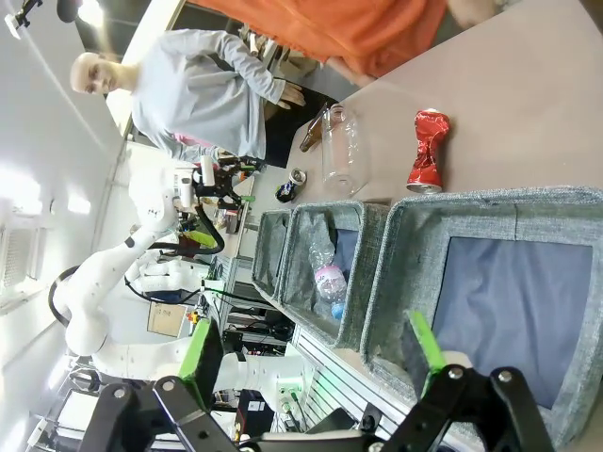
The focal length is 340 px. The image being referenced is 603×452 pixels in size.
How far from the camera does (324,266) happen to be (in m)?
0.670

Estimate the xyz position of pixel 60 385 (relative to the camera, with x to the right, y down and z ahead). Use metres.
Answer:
(-2.839, 1.801, 2.987)

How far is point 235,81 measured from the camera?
1088 millimetres

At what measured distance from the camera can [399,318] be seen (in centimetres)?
43.8

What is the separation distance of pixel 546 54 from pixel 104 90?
48.20 inches

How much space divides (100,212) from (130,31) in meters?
3.082

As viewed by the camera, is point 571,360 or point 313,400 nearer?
point 571,360

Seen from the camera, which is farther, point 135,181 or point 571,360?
point 135,181

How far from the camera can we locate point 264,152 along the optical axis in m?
1.203

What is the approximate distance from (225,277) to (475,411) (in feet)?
7.802

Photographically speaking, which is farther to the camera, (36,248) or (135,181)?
(36,248)

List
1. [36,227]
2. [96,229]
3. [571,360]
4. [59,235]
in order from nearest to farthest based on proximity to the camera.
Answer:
[571,360], [36,227], [59,235], [96,229]

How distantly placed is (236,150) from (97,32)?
14.050ft

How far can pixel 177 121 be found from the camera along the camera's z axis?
42.77 inches

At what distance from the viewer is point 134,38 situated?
4.442m

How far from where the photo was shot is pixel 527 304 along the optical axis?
29.2cm

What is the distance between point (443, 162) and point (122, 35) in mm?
5794

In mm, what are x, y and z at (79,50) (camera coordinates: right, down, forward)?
(-2133, -1751, 2422)

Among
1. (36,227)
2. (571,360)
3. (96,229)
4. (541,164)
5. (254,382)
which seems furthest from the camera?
(96,229)

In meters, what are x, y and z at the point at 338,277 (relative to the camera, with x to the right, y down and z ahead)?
(0.068, 0.083, 0.623)

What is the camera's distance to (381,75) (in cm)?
72.2

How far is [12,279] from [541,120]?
3.366 metres

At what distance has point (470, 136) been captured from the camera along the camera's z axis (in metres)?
0.425
